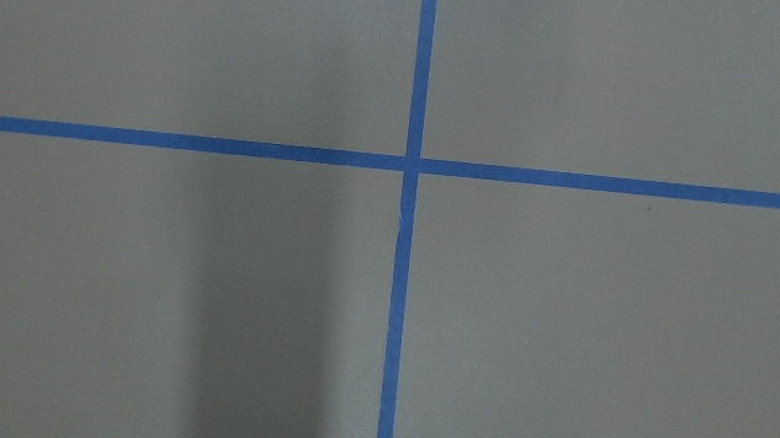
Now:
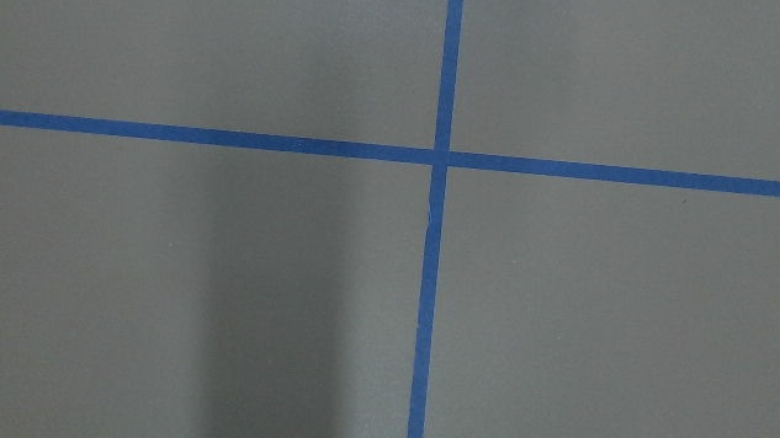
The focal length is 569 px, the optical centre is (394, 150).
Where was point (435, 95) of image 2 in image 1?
[408, 103]
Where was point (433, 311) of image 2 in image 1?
[403, 315]
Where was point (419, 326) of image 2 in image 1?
[390, 329]
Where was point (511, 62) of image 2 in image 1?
[482, 71]
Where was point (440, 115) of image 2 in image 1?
[412, 122]
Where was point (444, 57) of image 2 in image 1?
[416, 66]
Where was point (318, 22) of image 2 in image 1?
[294, 32]
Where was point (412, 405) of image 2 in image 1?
[382, 406]
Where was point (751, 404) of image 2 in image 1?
[714, 408]
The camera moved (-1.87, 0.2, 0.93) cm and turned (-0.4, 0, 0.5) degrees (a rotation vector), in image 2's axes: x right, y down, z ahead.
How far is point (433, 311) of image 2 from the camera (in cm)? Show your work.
Match in image 1: (403, 315)
Lens distortion: small
Corrected for the turn = (403, 315) rotated by (0.4, 0, -0.5) degrees = (404, 311)
Shift in x = 404 - 433 = -29 px
Pixels from centre = 404 - 394 = 10 px
Depth = (focal length * move right - pixels from centre * move ahead) / shift = (569 * (-1.87) - 10 * 0.93) / (-29) = (-1064.03 - 9.3) / (-29) = -1073.33 / (-29) = 37.0 cm
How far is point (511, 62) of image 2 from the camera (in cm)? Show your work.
Match in image 1: (482, 71)
Lens distortion: small
Corrected for the turn = (482, 71) rotated by (0.4, 0, -0.5) degrees = (481, 66)
Shift in x = 481 - 511 = -30 px
Pixels from centre = 481 - 394 = 87 px
Depth = (focal length * move right - pixels from centre * move ahead) / shift = (569 * (-1.87) - 87 * 0.93) / (-30) = (-1064.03 - 80.91) / (-30) = -1144.94 / (-30) = 38.2 cm
